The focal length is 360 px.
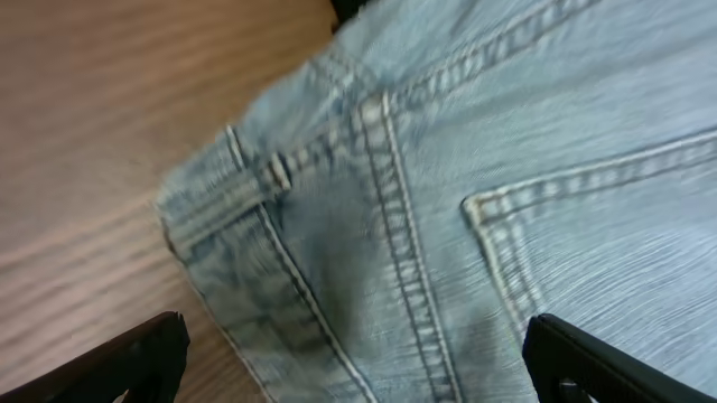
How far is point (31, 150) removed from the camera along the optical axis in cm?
15.9

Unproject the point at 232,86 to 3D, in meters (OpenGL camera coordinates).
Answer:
(-0.069, 0.064, -0.204)

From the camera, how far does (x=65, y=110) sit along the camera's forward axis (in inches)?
6.58

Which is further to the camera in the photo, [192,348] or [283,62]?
[283,62]

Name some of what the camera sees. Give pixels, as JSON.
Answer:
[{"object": "shorts", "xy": [449, 202]}]

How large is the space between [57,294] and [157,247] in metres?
0.041

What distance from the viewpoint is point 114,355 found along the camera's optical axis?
6.8 cm

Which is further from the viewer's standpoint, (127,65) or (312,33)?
(312,33)

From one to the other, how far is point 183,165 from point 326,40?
12.3 cm

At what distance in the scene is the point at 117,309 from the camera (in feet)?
0.522

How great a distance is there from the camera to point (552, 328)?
83mm

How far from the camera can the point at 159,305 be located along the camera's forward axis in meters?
0.166

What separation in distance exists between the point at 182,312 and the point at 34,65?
0.436ft

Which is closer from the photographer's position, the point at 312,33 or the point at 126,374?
the point at 126,374

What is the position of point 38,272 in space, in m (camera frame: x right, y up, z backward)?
(-0.132, -0.030, -0.151)

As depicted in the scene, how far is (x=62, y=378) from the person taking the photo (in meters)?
0.060

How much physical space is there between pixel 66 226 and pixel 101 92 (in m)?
0.066

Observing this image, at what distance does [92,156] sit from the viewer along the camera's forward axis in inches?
6.61
